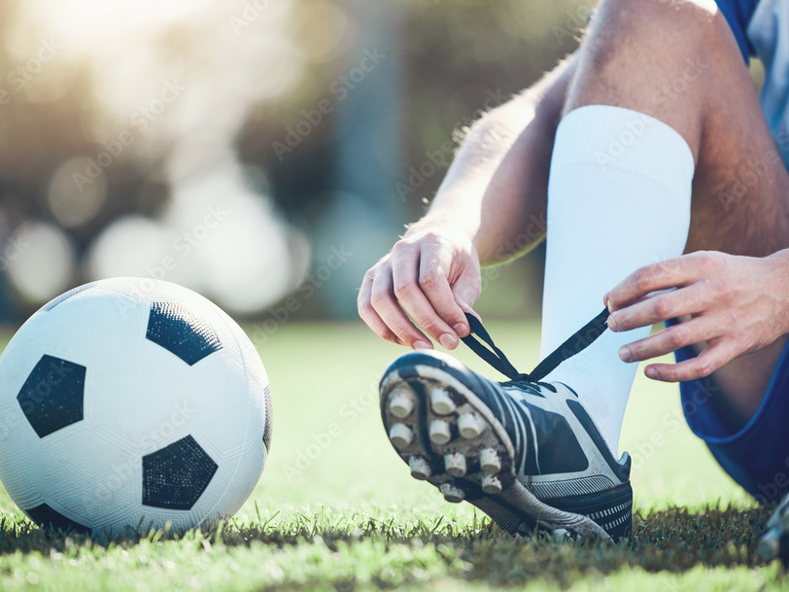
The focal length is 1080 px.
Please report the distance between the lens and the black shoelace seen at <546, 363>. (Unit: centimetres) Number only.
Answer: 89.5
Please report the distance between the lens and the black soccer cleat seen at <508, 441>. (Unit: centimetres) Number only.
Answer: 77.8
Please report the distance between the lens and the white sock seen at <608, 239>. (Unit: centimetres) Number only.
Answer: 90.6
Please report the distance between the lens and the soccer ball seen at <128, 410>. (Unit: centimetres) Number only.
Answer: 87.6
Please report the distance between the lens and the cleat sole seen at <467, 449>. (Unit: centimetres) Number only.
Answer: 77.9
